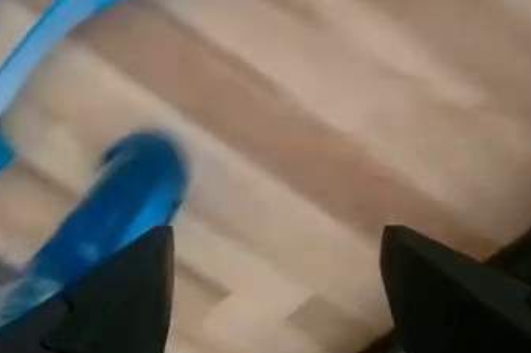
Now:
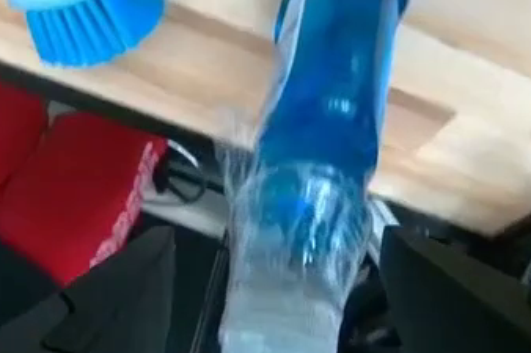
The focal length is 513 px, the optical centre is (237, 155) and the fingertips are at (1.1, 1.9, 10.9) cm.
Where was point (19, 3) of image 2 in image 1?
out of view
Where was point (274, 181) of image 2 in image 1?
[21, 286]
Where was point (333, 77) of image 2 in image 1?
[94, 227]
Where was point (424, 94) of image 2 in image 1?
[206, 273]
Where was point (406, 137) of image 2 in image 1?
[193, 308]
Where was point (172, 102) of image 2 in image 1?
out of view
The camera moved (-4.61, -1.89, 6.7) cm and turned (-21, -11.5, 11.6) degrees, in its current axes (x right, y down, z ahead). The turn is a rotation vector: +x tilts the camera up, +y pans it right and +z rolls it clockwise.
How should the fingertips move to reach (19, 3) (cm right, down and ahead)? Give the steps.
In image 1: out of view, so can't triangulate
Depth by eye ≈ 23.2 cm
Right of the camera = (x - centre x) * depth / focal length = (19 - 237) * 23.2 / 513 = -9.9 cm
Down from the camera = (y - centre y) * depth / focal length = (3 - 155) * 23.2 / 513 = -6.9 cm
Offset = (right, down, depth) - fingertips = (-9.9, -6.9, 23.2) - (1.1, 1.9, 10.9) = (-11.0, -8.8, 12.3) cm
Between the fingers? no
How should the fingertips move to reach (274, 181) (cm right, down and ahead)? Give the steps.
In image 1: (21, 286)
Lens distortion: small
With the camera's turn undone = (21, 286) rotated by (21, 11.5, -11.6) degrees = (149, 121)
Parallax in x = 149 - 274 = -125 px
Pixels from centre = 149 - 237 = -88 px
Depth = (focal length * move right - pixels from centre * move ahead) / parallax = (513 * (-4.61) - (-88) * 6.7) / (-125) = (-2364.93 - (-589.6)) / (-125) = -1775.33 / (-125) = 14.2 cm
Right of the camera = (x - centre x) * depth / focal length = (274 - 237) * 14.2 / 513 = 1.0 cm
Down from the camera = (y - centre y) * depth / focal length = (181 - 155) * 14.2 / 513 = 0.7 cm
Offset = (right, down, depth) - fingertips = (1.0, 0.7, 14.2) - (1.1, 1.9, 10.9) = (-0.1, -1.2, 3.3) cm
Between the fingers? no
